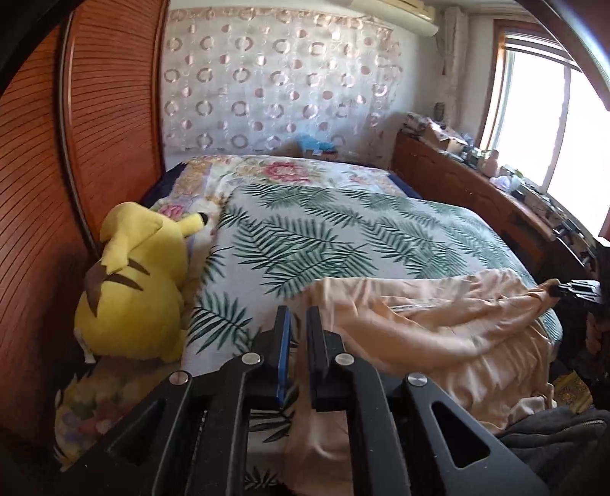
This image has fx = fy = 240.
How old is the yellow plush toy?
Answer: I can't tell the toy's age from the photo.
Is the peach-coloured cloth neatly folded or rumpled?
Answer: Rumpled
At what distance from the camera does the yellow plush toy at pixel [133, 287] appear?
Answer: Somewhere near 336 millimetres.
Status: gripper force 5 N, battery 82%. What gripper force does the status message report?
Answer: The status message reports a gripper force of 5 N.
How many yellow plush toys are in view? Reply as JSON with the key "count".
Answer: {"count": 1}
